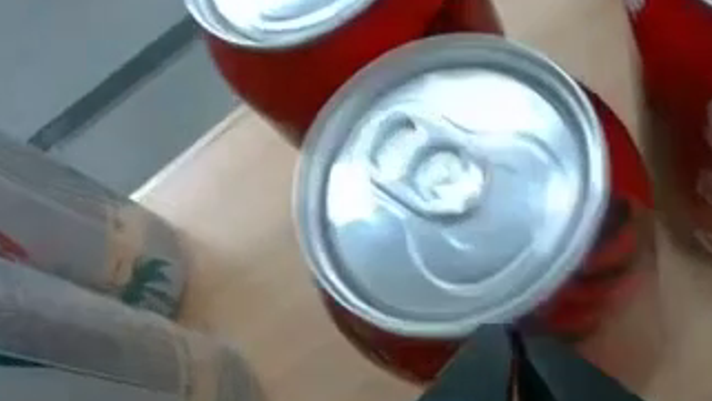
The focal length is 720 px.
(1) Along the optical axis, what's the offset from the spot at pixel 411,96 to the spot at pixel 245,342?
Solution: Close to 14.0 centimetres.
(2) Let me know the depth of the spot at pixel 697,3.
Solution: Maybe 11.2 centimetres.
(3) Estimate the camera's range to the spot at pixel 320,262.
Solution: Roughly 12.2 centimetres.
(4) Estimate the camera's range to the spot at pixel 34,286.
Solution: The depth is 17.9 centimetres.
